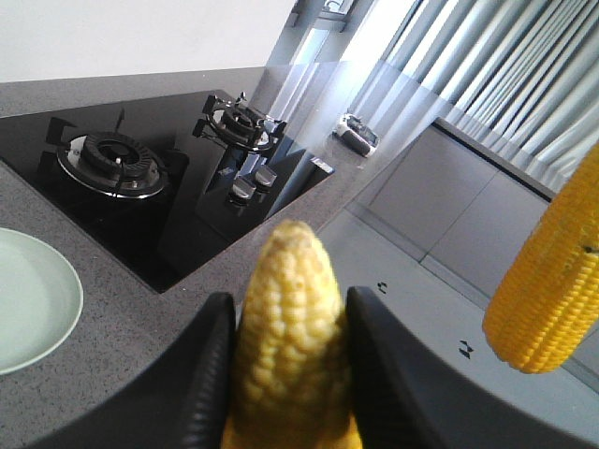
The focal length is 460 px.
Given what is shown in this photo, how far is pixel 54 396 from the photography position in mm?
445

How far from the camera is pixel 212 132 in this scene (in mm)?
1074

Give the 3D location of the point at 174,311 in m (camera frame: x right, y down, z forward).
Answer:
(-0.148, 0.144, 0.600)

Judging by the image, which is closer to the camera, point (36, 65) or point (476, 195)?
point (36, 65)

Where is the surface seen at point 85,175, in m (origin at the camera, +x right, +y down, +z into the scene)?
(-0.311, -0.038, 0.712)

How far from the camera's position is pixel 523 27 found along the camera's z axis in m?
2.937

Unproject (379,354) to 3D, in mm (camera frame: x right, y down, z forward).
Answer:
(16, 27, 83)

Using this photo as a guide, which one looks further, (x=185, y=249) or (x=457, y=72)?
(x=457, y=72)

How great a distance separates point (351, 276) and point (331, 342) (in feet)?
8.231

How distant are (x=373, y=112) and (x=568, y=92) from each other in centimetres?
172.0

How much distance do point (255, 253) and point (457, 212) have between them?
2.263 metres

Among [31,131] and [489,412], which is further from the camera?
[31,131]

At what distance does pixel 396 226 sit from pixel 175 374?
2997 millimetres

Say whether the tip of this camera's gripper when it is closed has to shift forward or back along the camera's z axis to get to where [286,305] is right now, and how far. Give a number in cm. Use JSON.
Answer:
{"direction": "back", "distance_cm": 2.2}

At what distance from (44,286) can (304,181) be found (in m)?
0.661

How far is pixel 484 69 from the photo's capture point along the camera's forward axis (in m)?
3.105

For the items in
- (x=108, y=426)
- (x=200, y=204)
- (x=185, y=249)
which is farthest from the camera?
(x=200, y=204)

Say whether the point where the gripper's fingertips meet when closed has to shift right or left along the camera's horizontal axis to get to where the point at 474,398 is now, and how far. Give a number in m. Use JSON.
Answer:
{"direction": "right", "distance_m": 0.028}

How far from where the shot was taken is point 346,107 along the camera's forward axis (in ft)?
6.006

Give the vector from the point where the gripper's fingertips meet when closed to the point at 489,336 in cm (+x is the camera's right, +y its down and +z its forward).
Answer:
(12.3, 5.4, 16.8)

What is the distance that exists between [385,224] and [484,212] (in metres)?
0.592

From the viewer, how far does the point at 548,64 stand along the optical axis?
2.924 meters

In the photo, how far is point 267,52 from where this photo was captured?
65.74 inches

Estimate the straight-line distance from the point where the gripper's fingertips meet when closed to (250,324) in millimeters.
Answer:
26

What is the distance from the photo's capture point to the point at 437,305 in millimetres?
2711

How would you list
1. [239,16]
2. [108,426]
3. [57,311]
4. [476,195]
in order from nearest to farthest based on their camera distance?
1. [108,426]
2. [57,311]
3. [239,16]
4. [476,195]

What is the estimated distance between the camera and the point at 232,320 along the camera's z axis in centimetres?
10.8
